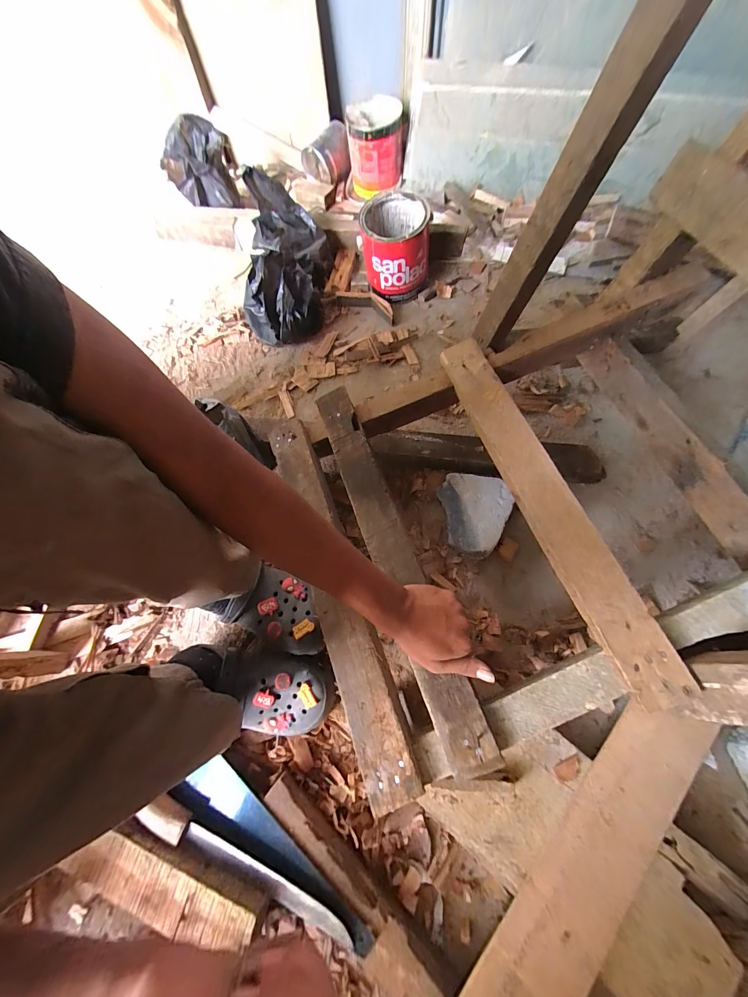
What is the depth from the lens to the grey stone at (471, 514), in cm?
57.5
